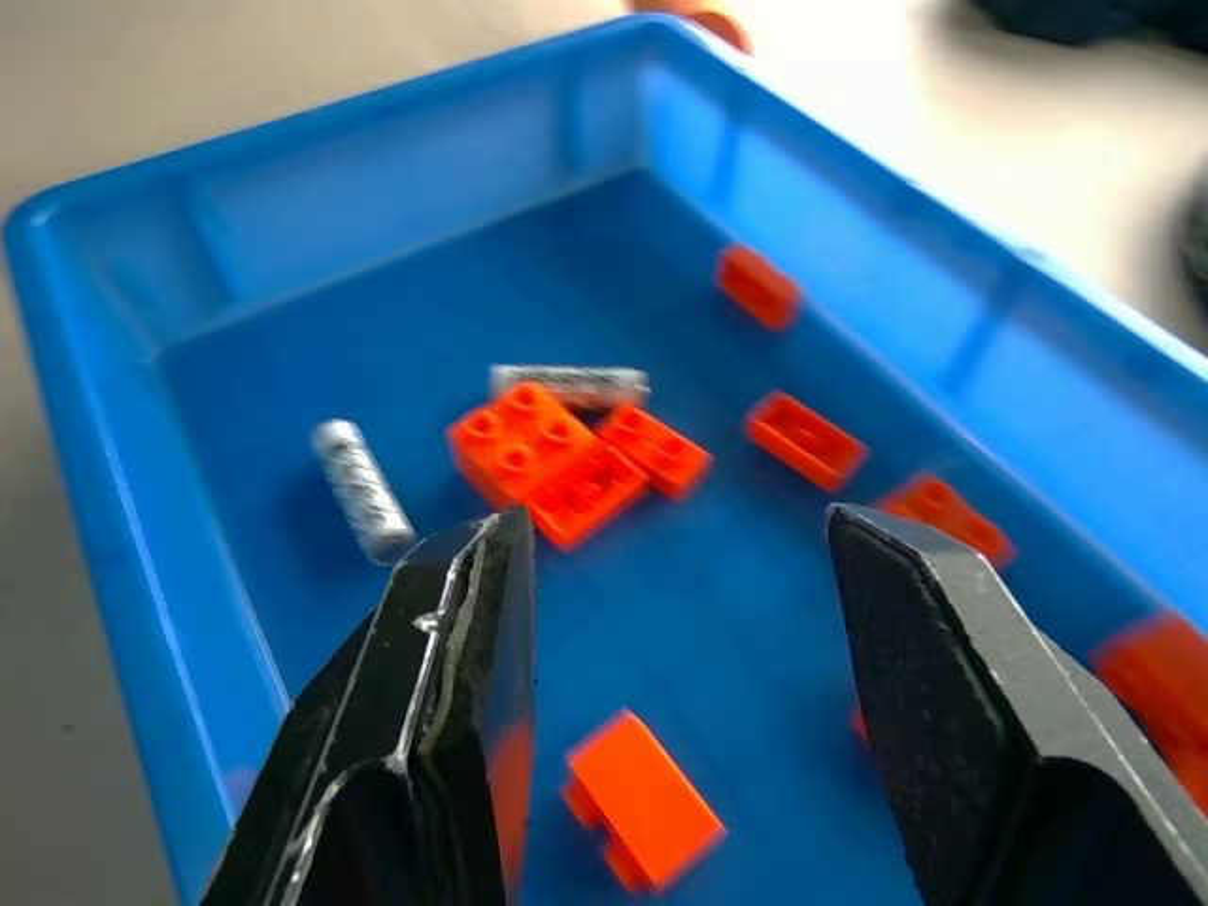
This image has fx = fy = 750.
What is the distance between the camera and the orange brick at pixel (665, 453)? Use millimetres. approx. 212 millimetres
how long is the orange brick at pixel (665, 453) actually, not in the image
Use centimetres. approx. 3.2 centimetres
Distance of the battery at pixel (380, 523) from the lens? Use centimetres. approx. 19.8 centimetres
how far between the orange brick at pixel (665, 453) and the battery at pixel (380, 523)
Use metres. approx. 0.080 metres
